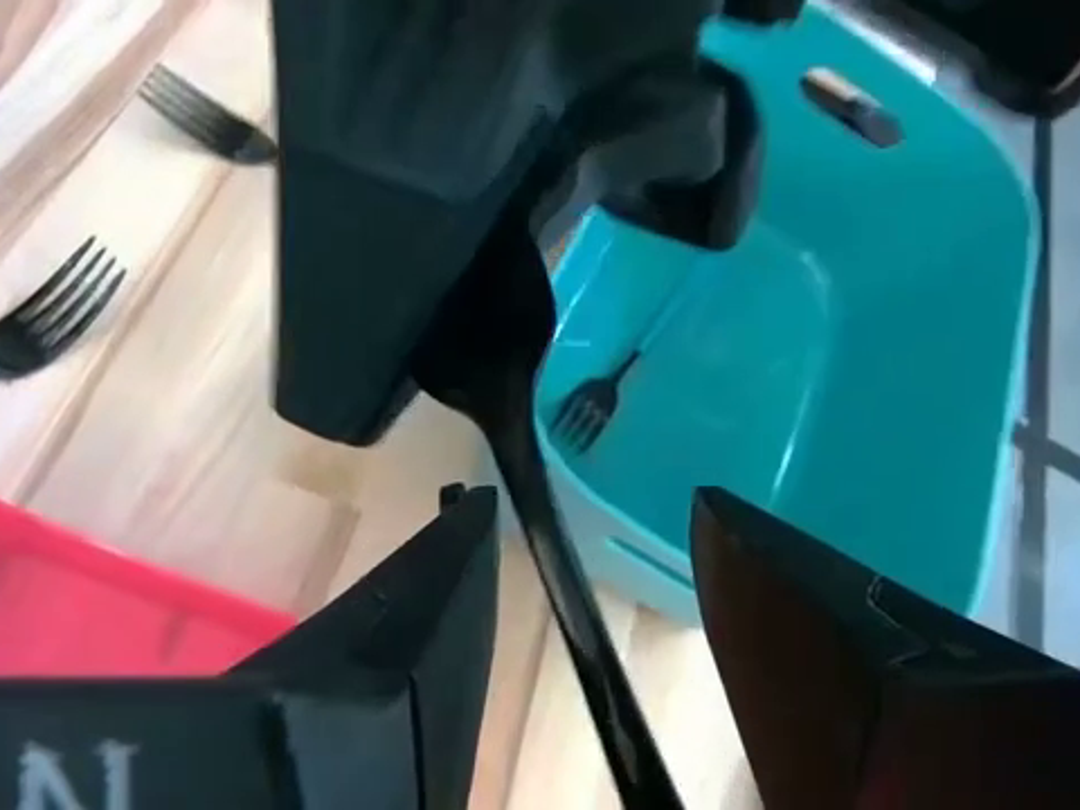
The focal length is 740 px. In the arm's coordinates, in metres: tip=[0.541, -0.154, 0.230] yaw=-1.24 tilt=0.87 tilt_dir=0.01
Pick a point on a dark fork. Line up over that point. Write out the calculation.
Dark fork: at (23, 340)
Where the gripper would land: (380, 668)
Offset right in the picture ≈ -0.155 m
Offset up in the picture ≈ 0.117 m
Picture right, in the arm's axes = (cos(yaw), sin(yaw)) = (cos(-1.24), sin(-1.24)) = (0.325, -0.946)
Picture up, in the arm's axes = (-sin(yaw), cos(yaw)) = (0.946, 0.325)
Move = offset right × picture right + offset up × picture up = -0.155 × (0.325, -0.946) + 0.117 × (0.946, 0.325) = (0.060, 0.185) m
New position = tip + move = (0.541, -0.154) + (0.060, 0.185) = (0.601, 0.031) m
Distance to move = √(0.060² + 0.185²) = 0.194 m
Already lined up (within 0.02 m)? 0.194 ≥ 0.02, so no
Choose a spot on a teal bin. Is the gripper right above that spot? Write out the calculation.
Teal bin: at (824, 383)
Where the gripper would land: (380, 668)
Offset right in the picture ≈ 0.232 m
Offset up in the picture ≈ 0.160 m
Picture right, in the arm's axes = (cos(yaw), sin(yaw)) = (cos(-1.24), sin(-1.24)) = (0.325, -0.946)
Picture up, in the arm's axes = (-sin(yaw), cos(yaw)) = (0.946, 0.325)
Move = offset right × picture right + offset up × picture up = 0.232 × (0.325, -0.946) + 0.160 × (0.946, 0.325) = (0.227, -0.167) m
New position = tip + move = (0.541, -0.154) + (0.227, -0.167) = (0.768, -0.321) m
Distance to move = √(0.227² + (-0.167)²) = 0.282 m
Lined up (within 0.02 m)? 0.282 ≥ 0.02, so no
